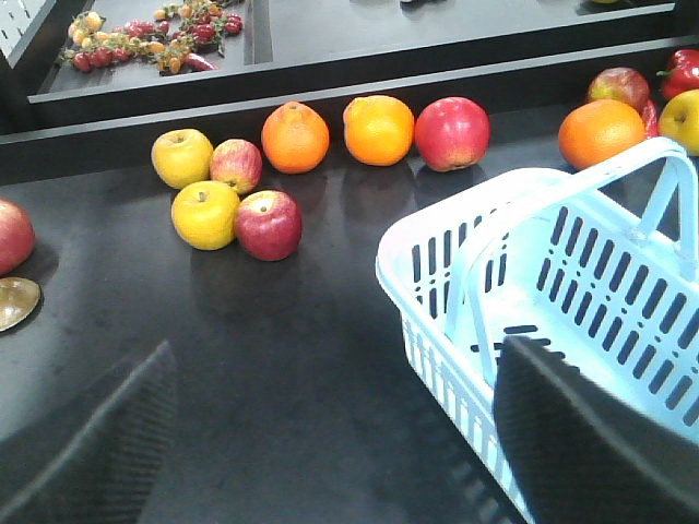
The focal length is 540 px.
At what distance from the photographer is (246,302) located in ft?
1.910

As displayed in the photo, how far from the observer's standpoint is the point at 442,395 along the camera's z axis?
435 mm

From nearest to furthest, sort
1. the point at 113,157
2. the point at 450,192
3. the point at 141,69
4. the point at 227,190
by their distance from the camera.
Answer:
1. the point at 227,190
2. the point at 450,192
3. the point at 113,157
4. the point at 141,69

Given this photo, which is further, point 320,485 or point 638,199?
point 638,199

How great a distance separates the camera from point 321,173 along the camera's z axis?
73.7 centimetres

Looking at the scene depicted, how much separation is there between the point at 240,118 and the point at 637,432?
724mm

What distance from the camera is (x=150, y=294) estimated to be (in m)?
0.605

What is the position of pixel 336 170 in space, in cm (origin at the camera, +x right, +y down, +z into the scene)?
(0.2, -9.1, 73.9)

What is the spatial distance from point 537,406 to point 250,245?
1.682 ft

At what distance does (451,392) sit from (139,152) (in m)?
0.565

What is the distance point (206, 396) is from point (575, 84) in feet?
2.122

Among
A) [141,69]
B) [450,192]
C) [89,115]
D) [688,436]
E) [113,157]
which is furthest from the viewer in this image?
[141,69]

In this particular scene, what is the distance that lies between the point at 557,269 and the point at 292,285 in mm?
270

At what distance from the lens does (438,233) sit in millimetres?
450

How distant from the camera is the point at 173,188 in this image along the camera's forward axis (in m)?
0.742

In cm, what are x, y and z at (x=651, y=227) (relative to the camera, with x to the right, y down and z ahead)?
(22.9, -0.7, 39.6)

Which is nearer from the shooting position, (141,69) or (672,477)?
(672,477)

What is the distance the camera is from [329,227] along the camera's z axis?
0.657 m

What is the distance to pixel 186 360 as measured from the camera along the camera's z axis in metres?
0.535

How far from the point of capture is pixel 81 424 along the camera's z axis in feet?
0.286

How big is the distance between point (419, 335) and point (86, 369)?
1.110 ft

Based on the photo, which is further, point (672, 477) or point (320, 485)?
point (320, 485)

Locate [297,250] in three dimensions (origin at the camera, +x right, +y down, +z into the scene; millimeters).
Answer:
(-44, 16, 633)
